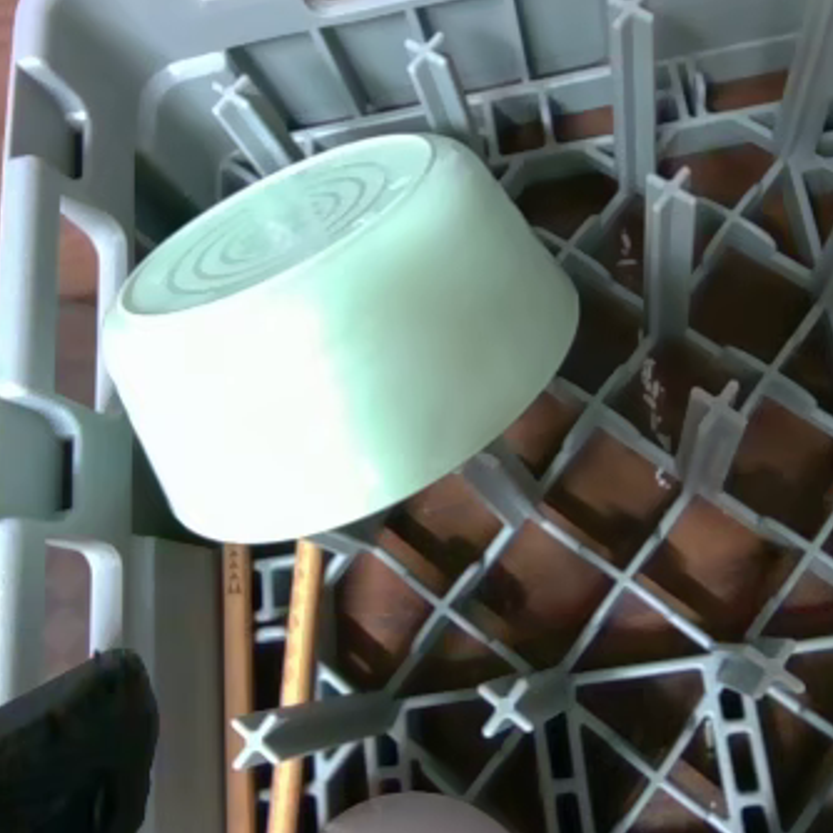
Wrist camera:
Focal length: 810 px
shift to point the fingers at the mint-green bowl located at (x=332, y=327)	4.1cm to the left; 2.1cm up
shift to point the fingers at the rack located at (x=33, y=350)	12.1cm to the left; 0.6cm up
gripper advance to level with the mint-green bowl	8.3cm
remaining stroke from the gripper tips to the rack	11.0cm
